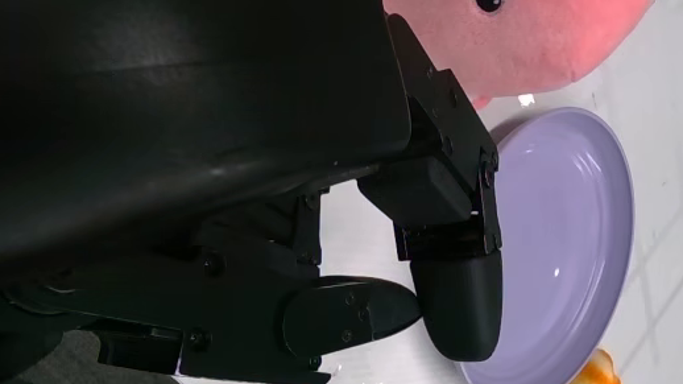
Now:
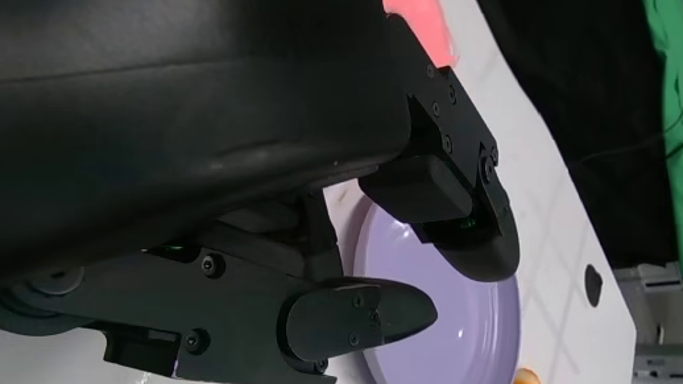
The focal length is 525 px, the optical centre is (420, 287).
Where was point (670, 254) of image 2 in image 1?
out of view
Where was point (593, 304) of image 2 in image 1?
out of view
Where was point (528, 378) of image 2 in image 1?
[602, 362]
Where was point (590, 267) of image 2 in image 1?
out of view
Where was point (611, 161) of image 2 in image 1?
out of view
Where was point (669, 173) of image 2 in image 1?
out of view
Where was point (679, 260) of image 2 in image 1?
out of view
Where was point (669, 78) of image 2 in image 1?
out of view
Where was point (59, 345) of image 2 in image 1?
hidden
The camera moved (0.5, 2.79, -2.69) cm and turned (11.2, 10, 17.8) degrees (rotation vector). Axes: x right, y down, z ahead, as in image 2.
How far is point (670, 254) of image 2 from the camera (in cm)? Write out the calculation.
Same point in image 1: out of view, so can't triangulate
Depth ≈ 104.8 cm
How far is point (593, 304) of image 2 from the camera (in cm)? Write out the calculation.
Same point in image 1: out of view, so can't triangulate
Depth ≈ 71.5 cm
